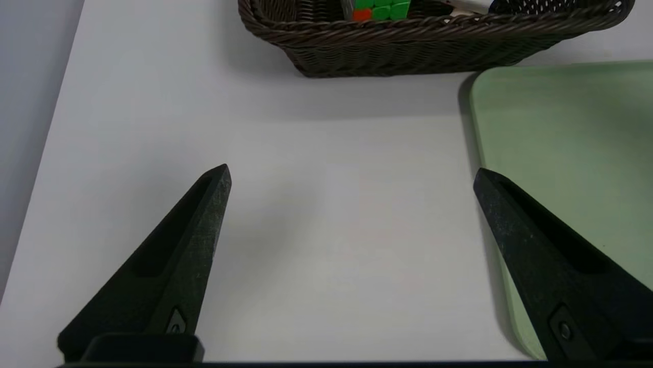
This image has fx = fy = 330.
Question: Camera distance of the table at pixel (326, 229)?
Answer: The depth is 0.293 m.

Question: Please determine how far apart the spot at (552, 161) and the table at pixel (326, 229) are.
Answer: Just about 0.219 m.

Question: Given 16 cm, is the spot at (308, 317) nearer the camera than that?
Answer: no

